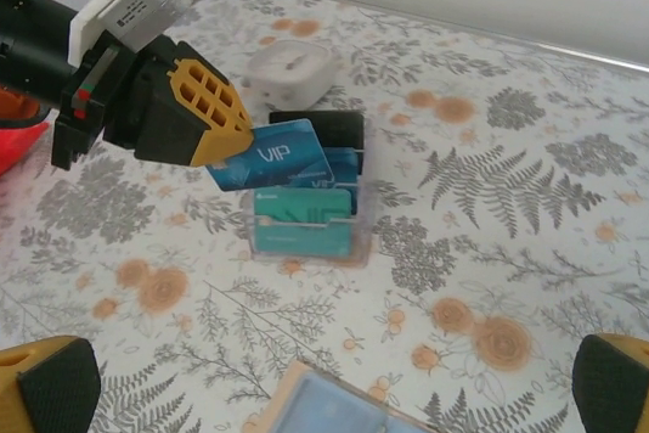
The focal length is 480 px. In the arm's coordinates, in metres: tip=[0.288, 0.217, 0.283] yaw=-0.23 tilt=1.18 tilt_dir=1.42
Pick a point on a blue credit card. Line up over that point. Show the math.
Blue credit card: at (285, 156)
Where the gripper would land: below the picture
Offset right in the picture ≈ -0.058 m
Offset up in the picture ≈ 0.191 m
Picture right, in the arm's axes = (cos(yaw), sin(yaw)) = (cos(-0.23), sin(-0.23)) = (0.974, -0.228)
Picture up, in the arm's axes = (-sin(yaw), cos(yaw)) = (0.228, 0.974)
Move = offset right * picture right + offset up * picture up = -0.058 * (0.974, -0.228) + 0.191 * (0.228, 0.974) = (-0.013, 0.199) m
Goal = tip + move = (0.288, 0.217) + (-0.013, 0.199) = (0.275, 0.416) m
Length of the move = sqrt((-0.013)^2 + 0.199^2) = 0.199 m
Lined up already (within 0.02 m)? 0.199 >= 0.02, so no
